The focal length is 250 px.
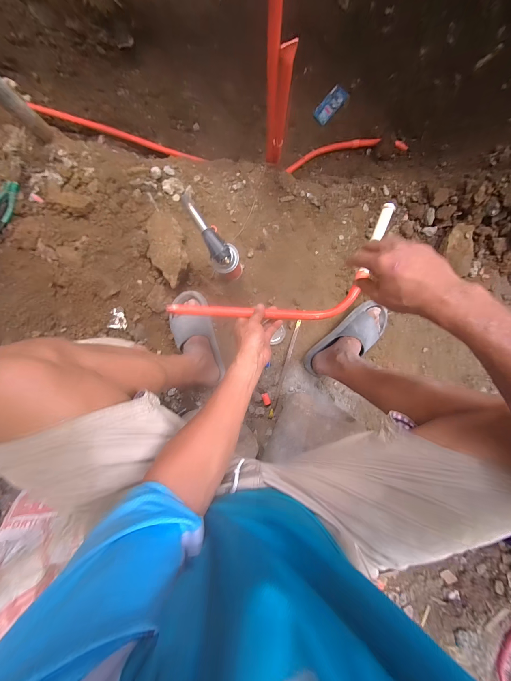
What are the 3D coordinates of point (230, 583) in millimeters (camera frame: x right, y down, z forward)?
(-21, 205, 211)

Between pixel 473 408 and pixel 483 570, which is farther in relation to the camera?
pixel 483 570

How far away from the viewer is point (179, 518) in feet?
0.859

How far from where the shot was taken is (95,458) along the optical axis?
0.991 ft

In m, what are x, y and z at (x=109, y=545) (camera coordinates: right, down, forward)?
(-0.131, 0.183, 0.225)

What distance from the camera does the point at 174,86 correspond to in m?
0.910

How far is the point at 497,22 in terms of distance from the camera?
2.218 ft

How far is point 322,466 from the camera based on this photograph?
43.8cm

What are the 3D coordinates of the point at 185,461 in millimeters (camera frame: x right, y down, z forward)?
(-91, 157, 326)

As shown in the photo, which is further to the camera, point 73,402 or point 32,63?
point 32,63

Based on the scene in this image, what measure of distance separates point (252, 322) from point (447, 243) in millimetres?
688

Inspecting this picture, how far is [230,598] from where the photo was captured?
19.6cm

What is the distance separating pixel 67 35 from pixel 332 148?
978mm

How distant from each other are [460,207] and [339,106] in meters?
0.557

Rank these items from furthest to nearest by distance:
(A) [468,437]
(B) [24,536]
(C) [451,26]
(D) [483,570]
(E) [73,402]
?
1. (D) [483,570]
2. (C) [451,26]
3. (B) [24,536]
4. (A) [468,437]
5. (E) [73,402]

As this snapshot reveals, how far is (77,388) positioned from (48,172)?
76.8cm

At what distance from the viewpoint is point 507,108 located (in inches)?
28.85

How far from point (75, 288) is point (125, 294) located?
0.111 m

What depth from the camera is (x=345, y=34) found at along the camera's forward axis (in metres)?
0.804

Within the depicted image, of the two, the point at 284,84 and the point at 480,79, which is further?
the point at 480,79

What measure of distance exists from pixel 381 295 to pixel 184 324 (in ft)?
1.621

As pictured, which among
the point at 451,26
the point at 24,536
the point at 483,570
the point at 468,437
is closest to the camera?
the point at 468,437

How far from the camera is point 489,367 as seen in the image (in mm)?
267
